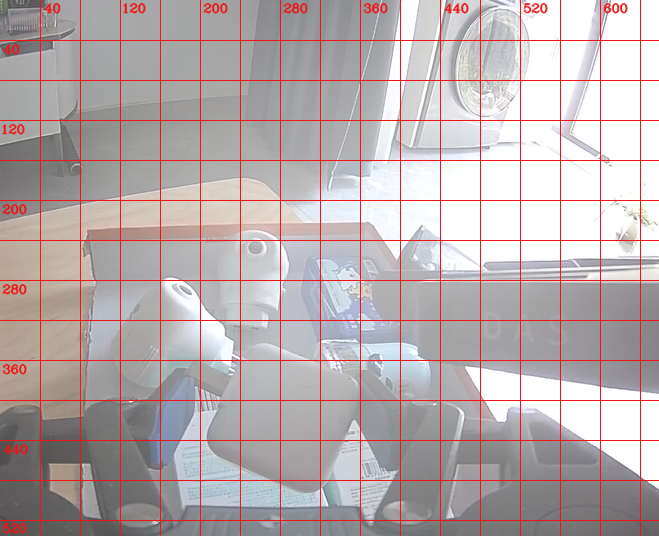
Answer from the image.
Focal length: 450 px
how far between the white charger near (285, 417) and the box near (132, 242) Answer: Approx. 9.2 inches
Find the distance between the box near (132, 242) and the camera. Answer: Approx. 12.1 inches
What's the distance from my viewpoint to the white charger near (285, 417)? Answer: Approx. 4.9 inches
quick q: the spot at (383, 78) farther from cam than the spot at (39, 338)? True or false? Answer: True
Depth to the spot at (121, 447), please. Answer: Approx. 2.9 inches
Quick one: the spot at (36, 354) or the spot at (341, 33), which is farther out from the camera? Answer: The spot at (341, 33)
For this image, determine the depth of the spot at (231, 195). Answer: Approx. 18.2 inches
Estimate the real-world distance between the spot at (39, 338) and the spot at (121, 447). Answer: Approx. 9.8 inches
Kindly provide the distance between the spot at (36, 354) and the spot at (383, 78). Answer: Approx. 45.4 inches
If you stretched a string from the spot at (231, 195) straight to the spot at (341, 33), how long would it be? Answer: Approx. 34.8 inches
